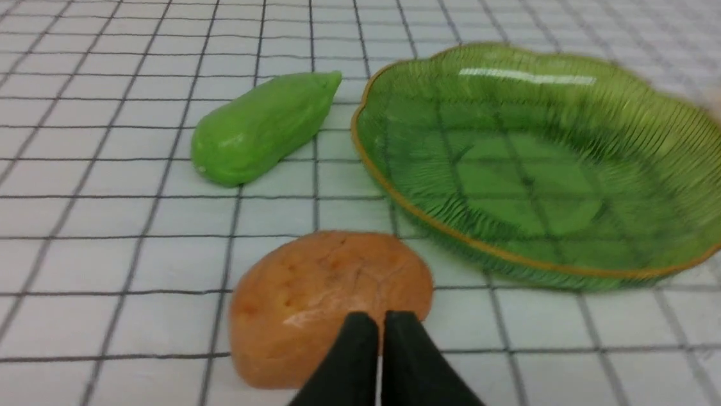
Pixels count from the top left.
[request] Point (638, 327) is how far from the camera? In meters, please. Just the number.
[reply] 0.306
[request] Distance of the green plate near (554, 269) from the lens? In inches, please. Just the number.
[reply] 11.3
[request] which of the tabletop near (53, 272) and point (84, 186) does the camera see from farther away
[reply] point (84, 186)
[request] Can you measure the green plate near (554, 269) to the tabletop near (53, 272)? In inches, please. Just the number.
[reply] 10.0
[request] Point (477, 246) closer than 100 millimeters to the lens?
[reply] no
